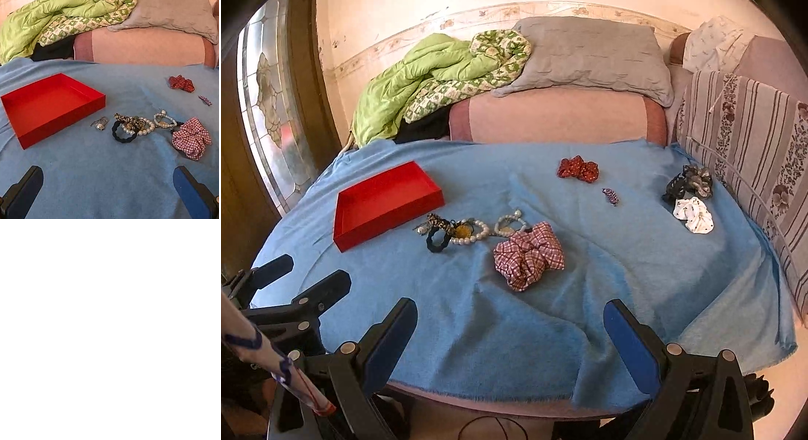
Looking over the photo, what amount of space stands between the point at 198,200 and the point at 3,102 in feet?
1.704

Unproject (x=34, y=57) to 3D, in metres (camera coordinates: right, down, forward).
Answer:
(-0.401, -0.287, 0.727)

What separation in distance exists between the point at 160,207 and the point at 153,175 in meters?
0.058

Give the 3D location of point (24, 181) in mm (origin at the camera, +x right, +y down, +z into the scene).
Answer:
(-54, 44, 78)

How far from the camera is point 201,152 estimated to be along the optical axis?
24.1cm

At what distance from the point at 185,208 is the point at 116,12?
0.803 metres

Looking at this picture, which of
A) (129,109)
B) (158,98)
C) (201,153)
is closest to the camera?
(201,153)

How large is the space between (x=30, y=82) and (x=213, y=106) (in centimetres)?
65.4

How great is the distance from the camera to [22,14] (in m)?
0.650

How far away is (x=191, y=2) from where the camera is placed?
0.659m

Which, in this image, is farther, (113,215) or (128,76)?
(128,76)

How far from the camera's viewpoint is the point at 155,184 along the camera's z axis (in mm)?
219

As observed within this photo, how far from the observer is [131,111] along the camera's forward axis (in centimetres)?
39.4

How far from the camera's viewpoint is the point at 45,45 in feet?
2.387

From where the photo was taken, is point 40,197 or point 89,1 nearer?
point 40,197

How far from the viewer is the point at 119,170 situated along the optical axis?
244 mm

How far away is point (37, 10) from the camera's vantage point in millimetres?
625

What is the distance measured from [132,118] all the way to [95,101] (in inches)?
4.03

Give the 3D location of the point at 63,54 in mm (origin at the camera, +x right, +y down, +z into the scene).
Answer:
(-252, -305, 778)

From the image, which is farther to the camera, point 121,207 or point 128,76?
point 128,76

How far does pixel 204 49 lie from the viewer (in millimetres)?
718

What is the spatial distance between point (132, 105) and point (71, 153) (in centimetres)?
21.7

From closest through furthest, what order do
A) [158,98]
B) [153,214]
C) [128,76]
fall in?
1. [153,214]
2. [158,98]
3. [128,76]
